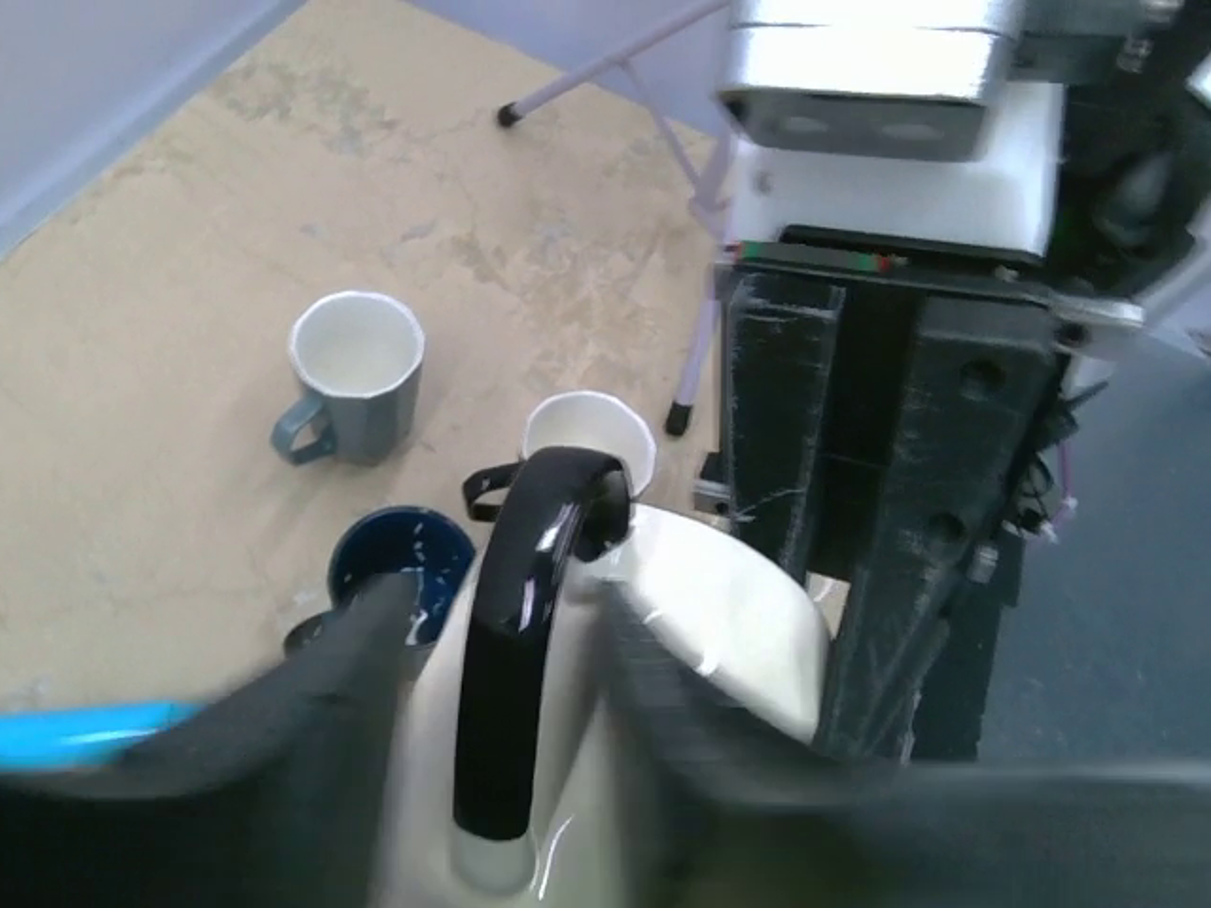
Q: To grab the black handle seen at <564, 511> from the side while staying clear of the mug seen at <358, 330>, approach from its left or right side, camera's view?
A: right
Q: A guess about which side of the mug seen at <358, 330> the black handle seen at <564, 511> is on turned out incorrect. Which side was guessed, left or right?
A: left
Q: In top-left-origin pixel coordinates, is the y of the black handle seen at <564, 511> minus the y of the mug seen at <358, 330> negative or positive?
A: positive
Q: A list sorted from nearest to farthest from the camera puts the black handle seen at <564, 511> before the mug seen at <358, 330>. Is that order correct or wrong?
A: correct
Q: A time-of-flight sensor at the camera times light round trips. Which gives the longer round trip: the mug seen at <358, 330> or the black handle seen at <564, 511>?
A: the mug
